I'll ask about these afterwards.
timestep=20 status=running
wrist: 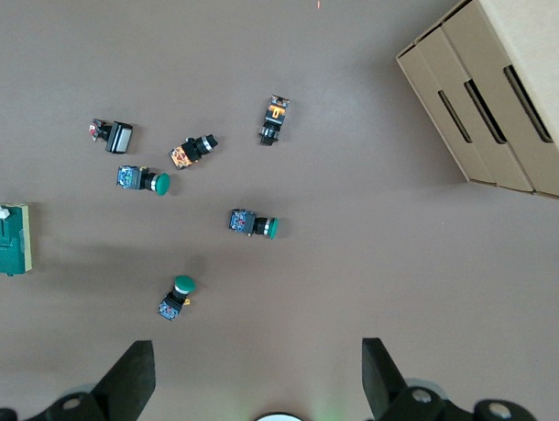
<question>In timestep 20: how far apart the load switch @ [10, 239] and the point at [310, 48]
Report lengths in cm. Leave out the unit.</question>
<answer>60</answer>
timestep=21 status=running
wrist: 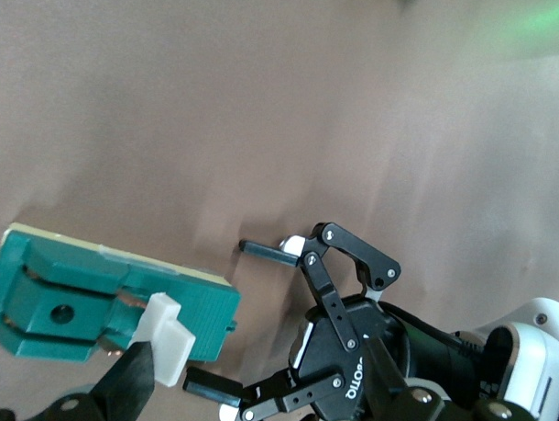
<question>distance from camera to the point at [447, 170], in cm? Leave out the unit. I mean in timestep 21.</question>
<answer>33</answer>
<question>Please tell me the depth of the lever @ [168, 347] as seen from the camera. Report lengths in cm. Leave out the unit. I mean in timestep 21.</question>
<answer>14</answer>
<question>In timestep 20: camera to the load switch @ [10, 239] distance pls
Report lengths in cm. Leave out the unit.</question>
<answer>60</answer>
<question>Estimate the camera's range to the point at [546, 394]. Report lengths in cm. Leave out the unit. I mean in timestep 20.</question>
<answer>67</answer>
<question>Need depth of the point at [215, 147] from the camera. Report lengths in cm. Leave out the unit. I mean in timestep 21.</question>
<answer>22</answer>
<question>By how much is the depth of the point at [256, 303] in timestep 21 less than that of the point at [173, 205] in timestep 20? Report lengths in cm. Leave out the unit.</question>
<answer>37</answer>
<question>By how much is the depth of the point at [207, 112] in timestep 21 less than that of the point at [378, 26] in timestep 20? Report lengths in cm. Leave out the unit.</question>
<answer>35</answer>
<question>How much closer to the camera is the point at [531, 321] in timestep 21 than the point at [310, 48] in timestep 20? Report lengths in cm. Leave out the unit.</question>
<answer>35</answer>
